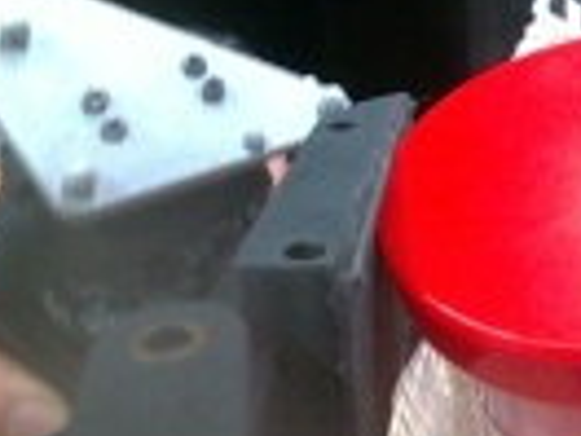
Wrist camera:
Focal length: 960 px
Which object lies further away from the lens, the surface at (314,11) or the surface at (204,90)?
1: the surface at (314,11) 2: the surface at (204,90)
1

Compute the norm of the vector from the surface at (107,151) to the surface at (314,11).
1: 36.8 cm 2: 121.7 cm 3: 66.9 cm
2

How far from the surface at (204,90) is the surface at (297,11)?
1: 27.6 cm 2: 57.6 cm 3: 120.3 cm 4: 251.2 cm
3

Check whether the surface at (297,11) lies at a greater depth than the surface at (37,107).
1: No 2: Yes
2

From where the camera stands, is the surface at (6,200) or the surface at (371,19) closer?
1: the surface at (371,19) 2: the surface at (6,200)
2

Depth estimate for the surface at (107,151), please.
1: 2.2 cm 2: 4.6 cm 3: 9.6 cm 4: 20.2 cm
4

What's the 3D distance the surface at (6,200) to the surface at (37,107)?
1: 2.9 cm 2: 1.7 cm 3: 4.8 cm 4: 8.0 cm
1

